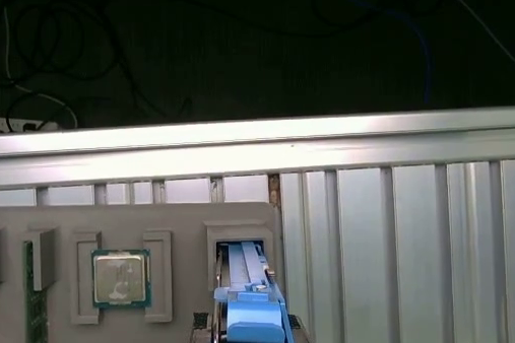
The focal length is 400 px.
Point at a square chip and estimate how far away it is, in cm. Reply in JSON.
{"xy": [119, 278], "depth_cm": 25.8}
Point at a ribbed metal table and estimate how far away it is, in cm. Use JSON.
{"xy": [407, 259], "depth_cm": 28.7}
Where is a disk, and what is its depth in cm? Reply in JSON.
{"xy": [249, 302], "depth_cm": 13.8}
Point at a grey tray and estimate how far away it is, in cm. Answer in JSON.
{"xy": [165, 222], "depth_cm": 27.1}
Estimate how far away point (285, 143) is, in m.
0.28
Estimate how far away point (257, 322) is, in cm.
12.6
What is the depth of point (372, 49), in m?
1.14
